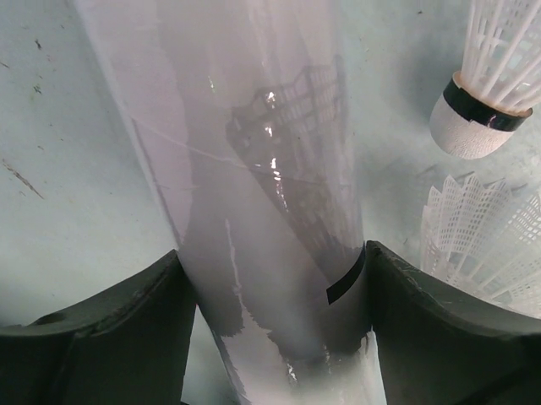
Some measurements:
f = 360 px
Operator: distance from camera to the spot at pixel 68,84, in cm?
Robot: 15.5cm
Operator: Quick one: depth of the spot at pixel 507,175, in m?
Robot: 0.140m
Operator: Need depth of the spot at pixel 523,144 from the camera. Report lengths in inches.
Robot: 5.3in
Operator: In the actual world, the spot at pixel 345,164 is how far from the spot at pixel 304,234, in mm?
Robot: 27mm
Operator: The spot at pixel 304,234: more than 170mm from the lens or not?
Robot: Nope
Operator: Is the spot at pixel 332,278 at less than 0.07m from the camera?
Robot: Nope
